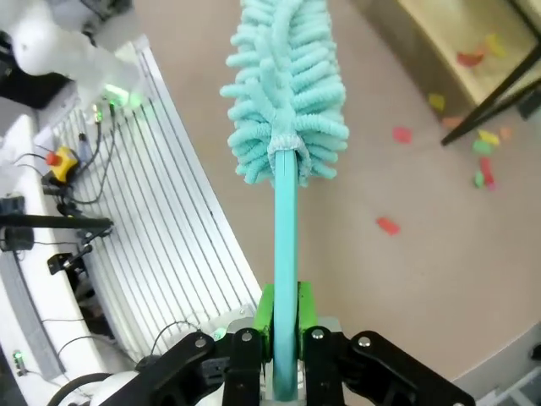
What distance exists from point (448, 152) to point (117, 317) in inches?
34.20

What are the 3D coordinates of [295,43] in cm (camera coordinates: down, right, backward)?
(-9.2, 1.5, -15.0)

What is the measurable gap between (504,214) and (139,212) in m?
0.803

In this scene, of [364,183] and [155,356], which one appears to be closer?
[364,183]

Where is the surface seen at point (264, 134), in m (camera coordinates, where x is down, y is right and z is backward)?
(-0.036, -0.002, -0.141)

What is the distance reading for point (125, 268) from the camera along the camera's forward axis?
73.0 centimetres

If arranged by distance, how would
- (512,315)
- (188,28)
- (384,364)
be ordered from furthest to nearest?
(188,28) → (512,315) → (384,364)

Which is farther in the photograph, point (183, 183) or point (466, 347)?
point (183, 183)

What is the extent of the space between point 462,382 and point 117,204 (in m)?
1.731

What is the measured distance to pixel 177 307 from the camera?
69.2cm

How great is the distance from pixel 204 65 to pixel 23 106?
2244 mm

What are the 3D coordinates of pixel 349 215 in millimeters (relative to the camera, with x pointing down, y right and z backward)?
(8, 133, -487)

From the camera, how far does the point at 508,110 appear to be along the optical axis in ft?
1.397

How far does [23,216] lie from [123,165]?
0.375 meters

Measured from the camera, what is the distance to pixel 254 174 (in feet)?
0.509

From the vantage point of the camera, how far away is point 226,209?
1.744 ft

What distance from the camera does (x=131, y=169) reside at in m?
0.736

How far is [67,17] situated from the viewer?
1.489 m

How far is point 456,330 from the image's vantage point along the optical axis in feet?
1.422

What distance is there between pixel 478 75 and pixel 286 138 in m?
0.345

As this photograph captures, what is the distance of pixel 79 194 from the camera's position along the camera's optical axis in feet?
2.532

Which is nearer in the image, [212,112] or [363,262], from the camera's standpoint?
[363,262]

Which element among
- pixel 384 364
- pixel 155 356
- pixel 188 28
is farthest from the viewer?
pixel 155 356
